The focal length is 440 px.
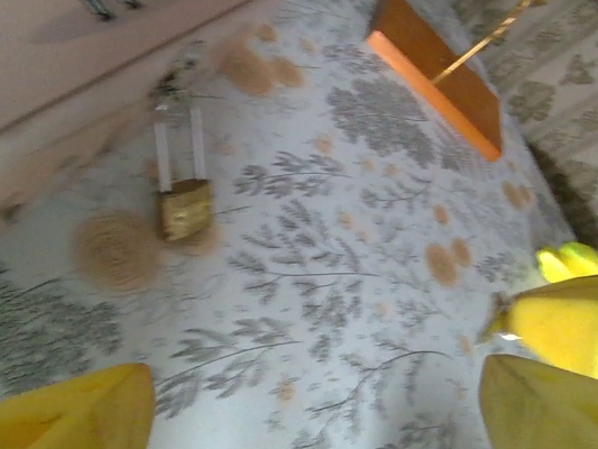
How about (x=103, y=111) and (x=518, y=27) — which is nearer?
(x=103, y=111)

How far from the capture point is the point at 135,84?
0.162 m

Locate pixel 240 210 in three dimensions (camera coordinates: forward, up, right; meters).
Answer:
(0.263, 0.008, -0.035)

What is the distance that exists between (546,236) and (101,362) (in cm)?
52.8

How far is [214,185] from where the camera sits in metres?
0.259

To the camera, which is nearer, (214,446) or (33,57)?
(33,57)

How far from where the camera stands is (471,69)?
618 millimetres

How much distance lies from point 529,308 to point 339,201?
0.179m

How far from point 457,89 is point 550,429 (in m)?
0.502

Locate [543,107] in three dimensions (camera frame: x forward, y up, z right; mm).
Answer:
(660, 181, 377)

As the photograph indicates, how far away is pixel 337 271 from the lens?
0.292 m

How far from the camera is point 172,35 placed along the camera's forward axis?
16.8cm

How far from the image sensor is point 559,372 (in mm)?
80

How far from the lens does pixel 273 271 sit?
0.852 ft

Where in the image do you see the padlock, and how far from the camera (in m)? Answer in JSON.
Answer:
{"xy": [186, 207], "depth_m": 0.217}

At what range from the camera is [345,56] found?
415 millimetres

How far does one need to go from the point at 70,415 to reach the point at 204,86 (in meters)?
0.249

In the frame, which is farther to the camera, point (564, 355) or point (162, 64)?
point (162, 64)
